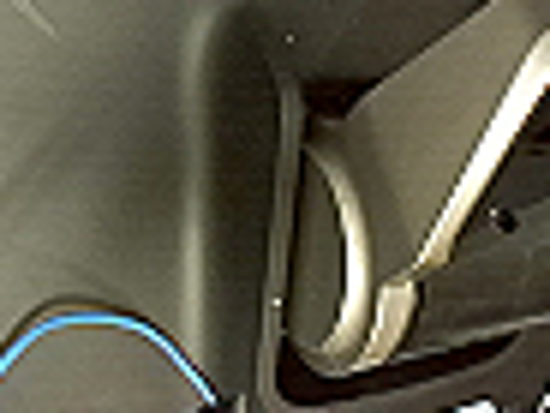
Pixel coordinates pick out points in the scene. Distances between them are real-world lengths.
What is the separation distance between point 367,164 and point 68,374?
17.2 cm

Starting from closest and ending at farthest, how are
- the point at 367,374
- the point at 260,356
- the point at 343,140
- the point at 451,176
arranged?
the point at 451,176
the point at 343,140
the point at 260,356
the point at 367,374

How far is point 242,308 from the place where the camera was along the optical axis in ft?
0.89

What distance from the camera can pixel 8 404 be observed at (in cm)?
25.0

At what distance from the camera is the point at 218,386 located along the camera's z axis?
291 millimetres

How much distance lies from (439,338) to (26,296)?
0.613 ft

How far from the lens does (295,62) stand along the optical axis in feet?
0.99

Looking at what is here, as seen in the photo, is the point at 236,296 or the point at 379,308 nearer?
the point at 379,308

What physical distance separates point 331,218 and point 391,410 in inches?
7.81

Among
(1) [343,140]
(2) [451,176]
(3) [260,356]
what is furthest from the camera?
(3) [260,356]

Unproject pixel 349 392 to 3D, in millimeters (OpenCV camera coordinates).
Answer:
(45, 111, 317)

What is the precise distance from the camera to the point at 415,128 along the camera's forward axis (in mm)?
195

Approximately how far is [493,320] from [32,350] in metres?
0.21

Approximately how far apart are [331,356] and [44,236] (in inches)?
5.51

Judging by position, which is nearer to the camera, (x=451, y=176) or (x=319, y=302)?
(x=451, y=176)

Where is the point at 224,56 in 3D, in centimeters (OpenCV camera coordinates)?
(-2.3, -6.9, 25.1)

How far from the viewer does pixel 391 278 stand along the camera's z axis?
8.25 inches

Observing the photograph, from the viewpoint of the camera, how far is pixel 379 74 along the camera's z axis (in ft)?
1.08

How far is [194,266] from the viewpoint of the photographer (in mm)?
273

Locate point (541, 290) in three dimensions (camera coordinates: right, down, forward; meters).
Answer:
(0.130, 0.041, 0.253)

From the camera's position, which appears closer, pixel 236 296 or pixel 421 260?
pixel 421 260

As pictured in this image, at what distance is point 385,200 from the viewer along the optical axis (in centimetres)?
20.8

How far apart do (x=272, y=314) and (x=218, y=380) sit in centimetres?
5.6
